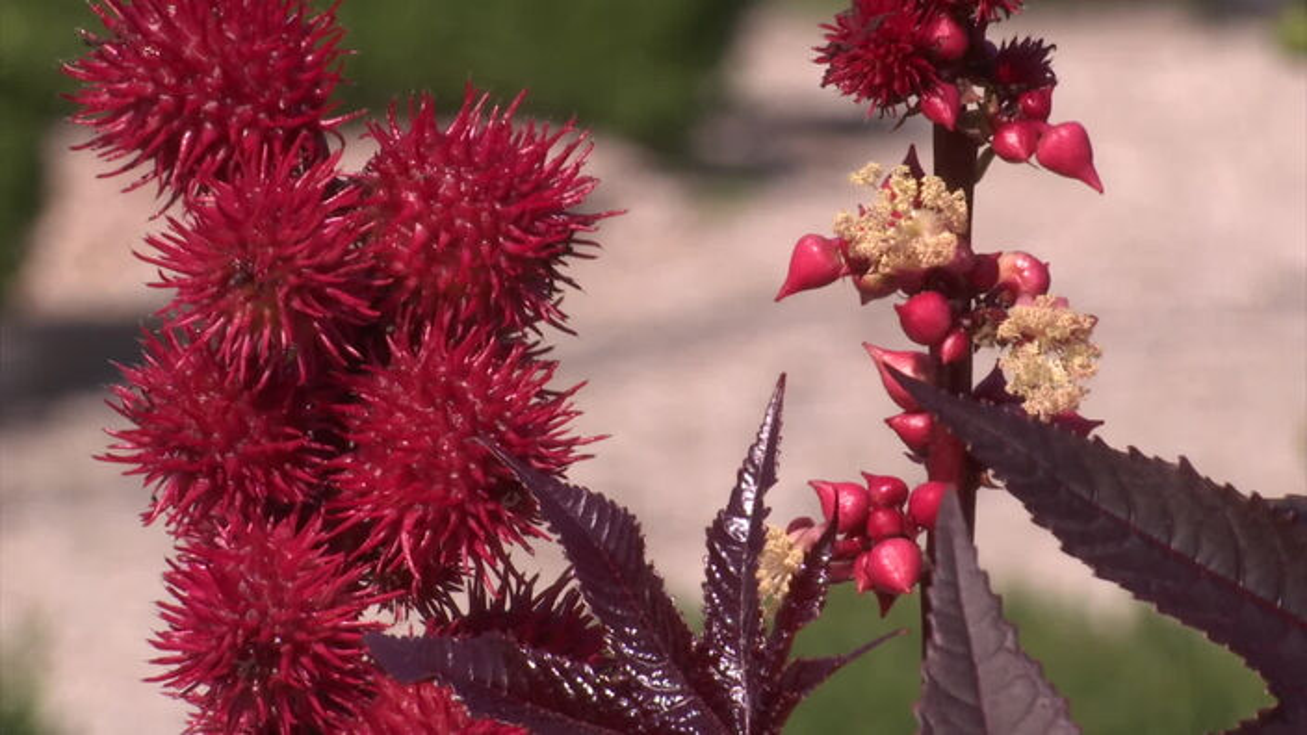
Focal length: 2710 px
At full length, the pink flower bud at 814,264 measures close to 1.0 cm.
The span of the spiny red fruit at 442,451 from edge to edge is 2.7 cm.
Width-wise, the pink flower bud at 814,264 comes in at 0.6 cm.
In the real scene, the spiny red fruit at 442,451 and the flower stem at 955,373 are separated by 6.4 cm, point to point.
